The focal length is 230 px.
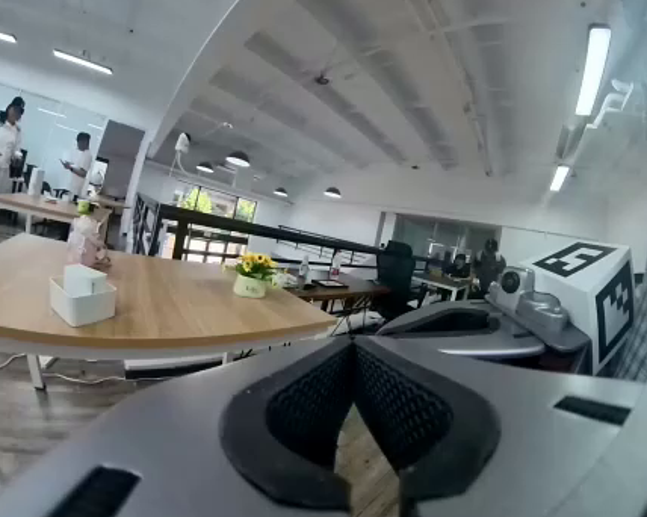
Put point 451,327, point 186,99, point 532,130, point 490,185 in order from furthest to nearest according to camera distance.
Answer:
point 490,185 > point 532,130 > point 186,99 > point 451,327

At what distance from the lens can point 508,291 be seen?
0.151 meters

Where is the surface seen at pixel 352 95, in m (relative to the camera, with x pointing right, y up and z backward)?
(0.451, 2.820, -3.328)

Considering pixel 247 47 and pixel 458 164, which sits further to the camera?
pixel 458 164

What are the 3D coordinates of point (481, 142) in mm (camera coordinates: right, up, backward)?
(2761, 1994, -3089)

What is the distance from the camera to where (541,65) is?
4.146ft

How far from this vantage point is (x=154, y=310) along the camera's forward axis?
56.6 centimetres

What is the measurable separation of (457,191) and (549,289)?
5.703 metres

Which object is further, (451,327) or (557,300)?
(451,327)

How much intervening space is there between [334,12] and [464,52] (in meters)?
1.584

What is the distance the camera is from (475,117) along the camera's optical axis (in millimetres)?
2534

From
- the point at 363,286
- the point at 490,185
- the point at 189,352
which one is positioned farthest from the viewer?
the point at 490,185

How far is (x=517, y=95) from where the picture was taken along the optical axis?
1.884 m

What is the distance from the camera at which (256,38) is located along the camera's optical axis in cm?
238.5

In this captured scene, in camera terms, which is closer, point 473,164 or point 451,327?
point 451,327

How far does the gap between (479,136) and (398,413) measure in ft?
14.326

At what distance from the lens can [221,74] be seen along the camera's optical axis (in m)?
3.268

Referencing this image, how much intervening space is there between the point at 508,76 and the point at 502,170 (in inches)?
117.25

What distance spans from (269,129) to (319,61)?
259.9 centimetres

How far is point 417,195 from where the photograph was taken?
17.171ft

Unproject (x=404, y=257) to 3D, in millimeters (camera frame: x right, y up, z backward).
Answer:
(924, -5, -2513)

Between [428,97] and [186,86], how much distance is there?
10.881 ft

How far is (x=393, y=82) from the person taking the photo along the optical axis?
268.5 cm
